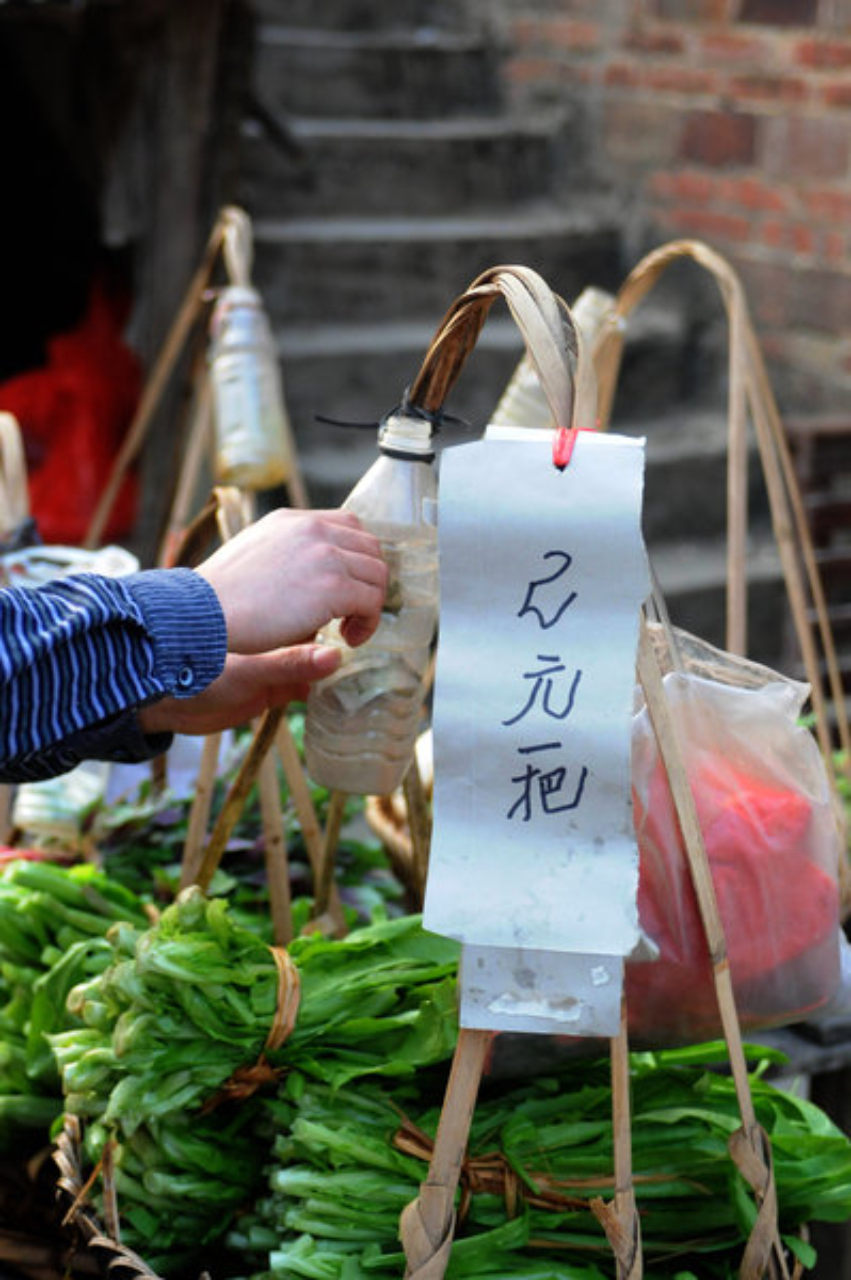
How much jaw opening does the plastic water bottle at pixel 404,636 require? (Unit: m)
0.06
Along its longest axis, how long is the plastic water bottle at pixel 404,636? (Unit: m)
0.22
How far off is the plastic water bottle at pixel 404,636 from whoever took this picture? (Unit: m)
1.29
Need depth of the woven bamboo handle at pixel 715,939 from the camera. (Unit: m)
1.17
